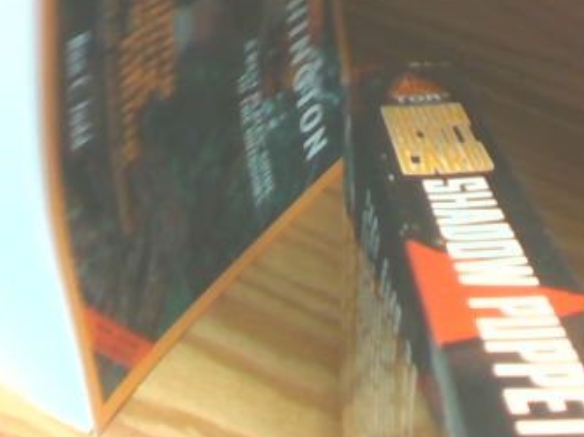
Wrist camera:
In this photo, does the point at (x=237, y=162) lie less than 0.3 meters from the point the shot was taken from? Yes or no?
No.
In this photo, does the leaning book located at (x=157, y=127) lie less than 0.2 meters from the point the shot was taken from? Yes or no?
No.
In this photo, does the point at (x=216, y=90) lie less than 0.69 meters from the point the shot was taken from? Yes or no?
Yes.
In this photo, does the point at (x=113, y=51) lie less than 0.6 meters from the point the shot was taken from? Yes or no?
Yes.
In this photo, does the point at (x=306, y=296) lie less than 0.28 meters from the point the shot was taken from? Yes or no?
No.
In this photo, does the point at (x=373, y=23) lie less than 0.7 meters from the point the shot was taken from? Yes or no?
Yes.
